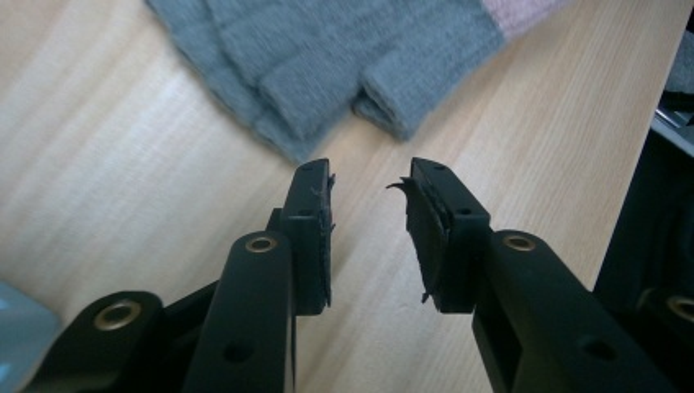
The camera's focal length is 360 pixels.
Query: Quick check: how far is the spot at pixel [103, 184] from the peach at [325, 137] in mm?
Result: I can't spot any peach.
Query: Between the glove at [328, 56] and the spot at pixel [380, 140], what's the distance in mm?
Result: I get 41mm.
